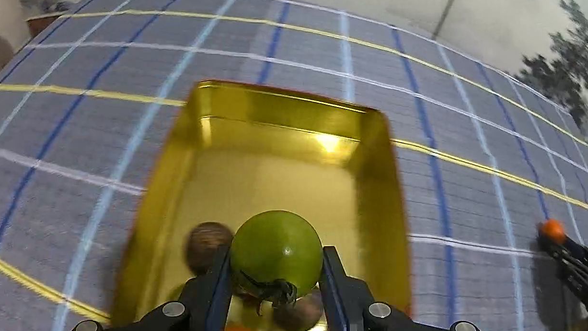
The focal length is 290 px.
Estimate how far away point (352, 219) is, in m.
0.241
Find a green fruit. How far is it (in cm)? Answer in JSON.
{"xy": [274, 249], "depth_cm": 9.6}
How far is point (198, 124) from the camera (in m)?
0.269
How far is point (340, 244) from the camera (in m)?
0.227
